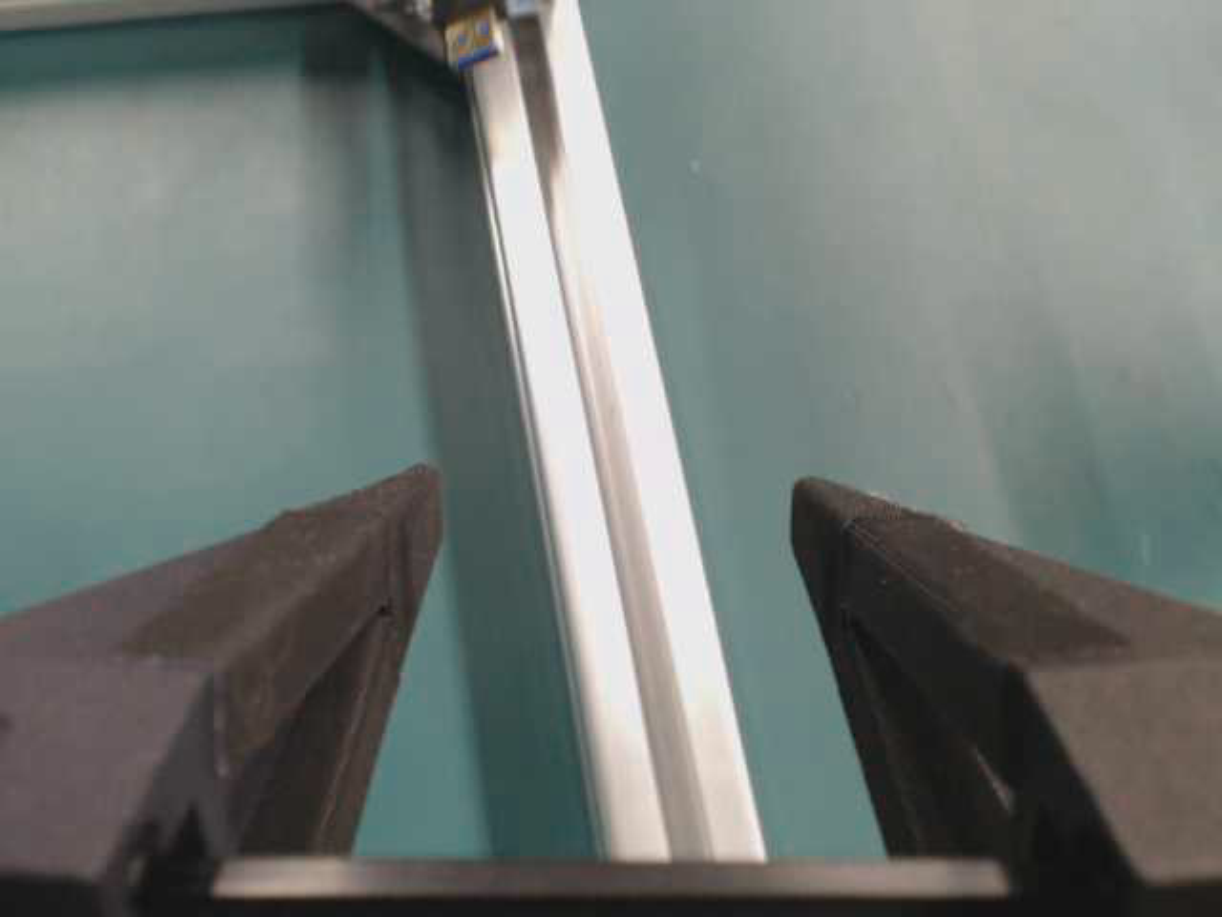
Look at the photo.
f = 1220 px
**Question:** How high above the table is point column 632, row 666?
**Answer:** ~2 cm

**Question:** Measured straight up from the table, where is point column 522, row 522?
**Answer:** ~0 cm

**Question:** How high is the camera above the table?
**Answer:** ~26 cm

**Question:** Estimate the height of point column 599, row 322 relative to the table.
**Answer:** ~3 cm

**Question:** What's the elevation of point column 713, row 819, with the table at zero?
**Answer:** ~2 cm

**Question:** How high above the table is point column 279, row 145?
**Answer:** ~0 cm

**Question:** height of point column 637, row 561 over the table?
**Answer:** ~2 cm

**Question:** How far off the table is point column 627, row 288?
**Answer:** ~3 cm

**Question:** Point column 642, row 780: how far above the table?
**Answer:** ~2 cm

